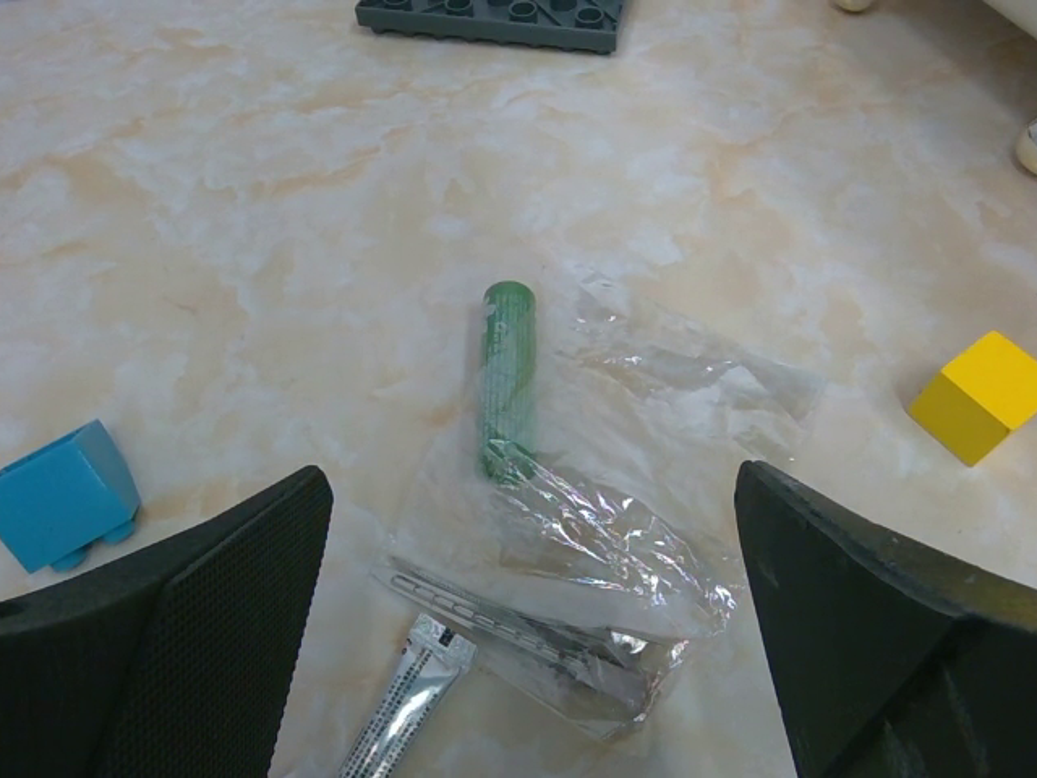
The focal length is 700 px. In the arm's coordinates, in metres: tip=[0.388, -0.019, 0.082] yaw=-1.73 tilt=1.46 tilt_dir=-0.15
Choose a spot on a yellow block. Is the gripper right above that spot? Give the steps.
Yellow block: at (994, 388)
Where the gripper would land: (548, 577)
Gap right in the picture ≈ 0.129 m
Gap up in the picture ≈ 0.043 m
Picture right, in the arm's axes = (cos(yaw), sin(yaw)) = (cos(-1.73), sin(-1.73)) = (-0.159, -0.987)
Picture up, in the arm's axes = (-sin(yaw), cos(yaw)) = (0.987, -0.159)
Move = gap right × picture right + gap up × picture up = 0.129 × (-0.159, -0.987) + 0.043 × (0.987, -0.159) = (0.022, -0.134) m
Goal = tip + move = (0.388, -0.019) + (0.022, -0.134) = (0.410, -0.153) m
Length of the move = √(0.022² + (-0.134)²) = 0.136 m
Lined up (within 0.02 m)? 0.136 ≥ 0.02, so no
